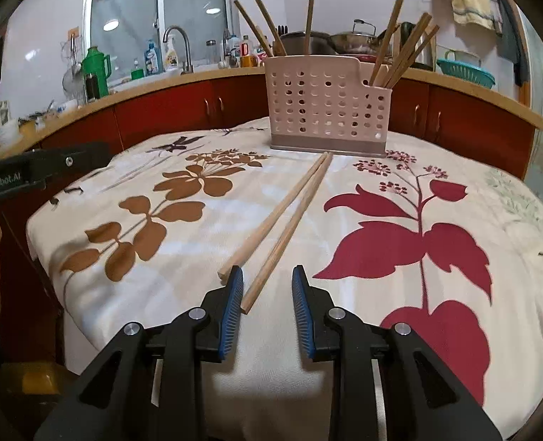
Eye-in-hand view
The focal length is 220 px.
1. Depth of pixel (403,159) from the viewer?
Its depth is about 28.6 centimetres.
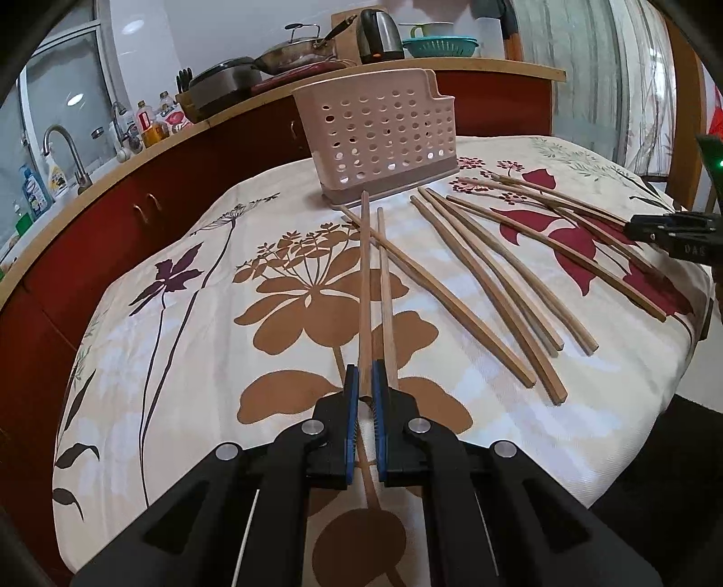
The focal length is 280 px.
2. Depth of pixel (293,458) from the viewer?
Its depth is about 6.2 centimetres.
